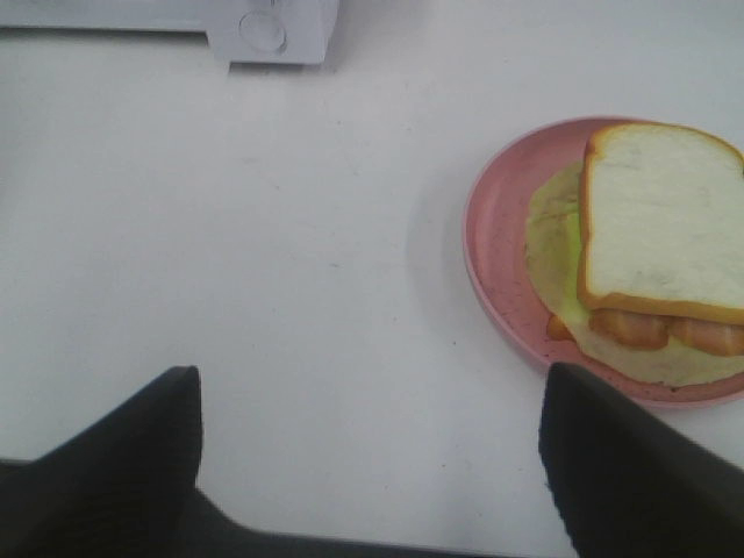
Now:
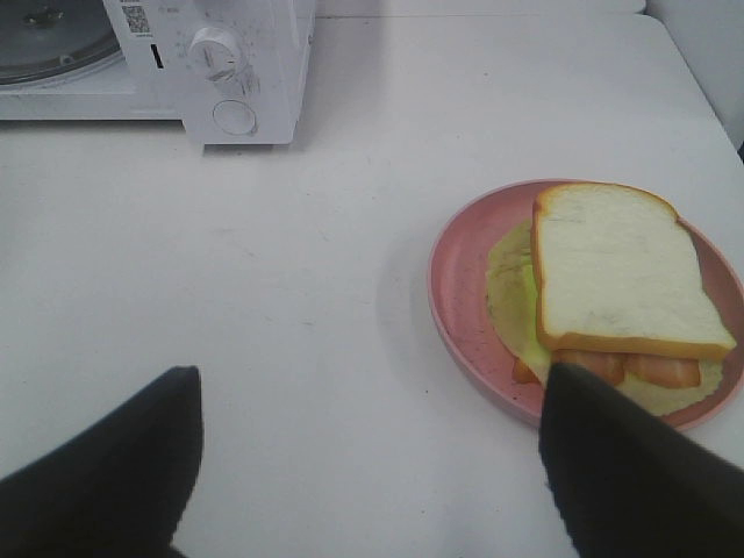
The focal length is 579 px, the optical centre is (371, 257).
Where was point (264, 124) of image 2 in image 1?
[294, 41]
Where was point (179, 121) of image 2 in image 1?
[203, 34]
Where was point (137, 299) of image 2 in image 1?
[160, 228]
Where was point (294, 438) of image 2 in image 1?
[316, 382]
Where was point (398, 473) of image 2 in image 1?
[420, 424]
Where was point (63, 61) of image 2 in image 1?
out of view
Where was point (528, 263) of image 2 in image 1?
[573, 211]
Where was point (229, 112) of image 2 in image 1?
[256, 27]
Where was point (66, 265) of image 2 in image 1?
[88, 188]
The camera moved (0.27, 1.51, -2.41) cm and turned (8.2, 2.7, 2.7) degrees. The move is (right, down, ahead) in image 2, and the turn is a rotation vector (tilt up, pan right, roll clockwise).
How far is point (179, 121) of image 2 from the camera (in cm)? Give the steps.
Match in image 1: (203, 34)
Lens distortion: small
With the camera's turn undone = (203, 34) rotated by (-8.2, -2.7, -2.7) degrees = (173, 131)
Parallax in y = 131 - 121 = 10 px
Pixels from centre = 131 - 257 = -126 px
Depth = (focal length · move down - pixels from centre · move ahead) / parallax = (579 · 1.51 - (-126) · (-2.41)) / 10 = (874.29 - 303.66) / 10 = 570.63 / 10 = 57.1 cm
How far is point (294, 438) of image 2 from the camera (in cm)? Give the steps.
Match in image 1: (316, 382)
Lens distortion: small
With the camera's turn undone = (316, 382) rotated by (-8.2, -2.7, -2.7) degrees = (294, 476)
Parallax in y = 476 - 438 = 38 px
Pixels from centre = 476 - 257 = 219 px
Depth = (focal length · move down - pixels from centre · move ahead) / parallax = (579 · 1.51 - 219 · (-2.41)) / 38 = (874.29 - (-527.79)) / 38 = 1402.08 / 38 = 36.9 cm
